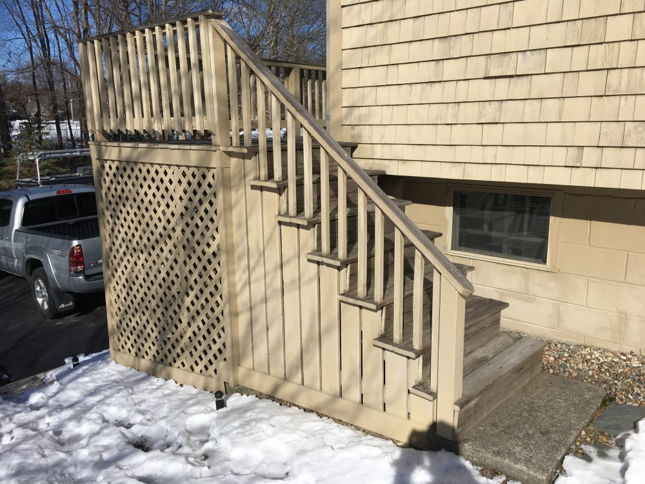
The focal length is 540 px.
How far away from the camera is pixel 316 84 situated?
6.07 m

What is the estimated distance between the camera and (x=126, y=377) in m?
4.62

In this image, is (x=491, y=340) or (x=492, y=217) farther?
(x=492, y=217)

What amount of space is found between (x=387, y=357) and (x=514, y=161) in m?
1.91

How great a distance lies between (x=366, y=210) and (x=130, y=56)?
7.93 ft

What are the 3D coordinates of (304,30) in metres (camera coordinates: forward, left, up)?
(18.27, 0.60, 7.14)

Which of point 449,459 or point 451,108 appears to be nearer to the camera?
point 449,459

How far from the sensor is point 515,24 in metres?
3.89

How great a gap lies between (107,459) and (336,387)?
57.4 inches

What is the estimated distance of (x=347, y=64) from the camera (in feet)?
16.2

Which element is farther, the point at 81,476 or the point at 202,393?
the point at 202,393

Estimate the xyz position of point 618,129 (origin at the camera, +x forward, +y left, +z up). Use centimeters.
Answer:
(357, -195, 74)

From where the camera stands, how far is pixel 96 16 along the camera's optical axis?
1417 centimetres

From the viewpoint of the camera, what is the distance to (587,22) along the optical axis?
358 cm

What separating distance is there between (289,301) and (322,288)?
0.35 metres

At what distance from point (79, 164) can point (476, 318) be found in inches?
754

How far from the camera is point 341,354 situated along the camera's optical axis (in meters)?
3.40

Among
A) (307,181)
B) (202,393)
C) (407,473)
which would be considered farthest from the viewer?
(202,393)

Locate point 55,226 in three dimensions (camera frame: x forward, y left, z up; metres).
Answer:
(7.59, 3.74, 0.22)

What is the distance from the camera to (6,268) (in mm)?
7777

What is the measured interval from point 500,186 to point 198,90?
8.84 ft

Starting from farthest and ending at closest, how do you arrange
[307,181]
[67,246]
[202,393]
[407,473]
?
[67,246] → [202,393] → [307,181] → [407,473]

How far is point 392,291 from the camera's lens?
11.1ft
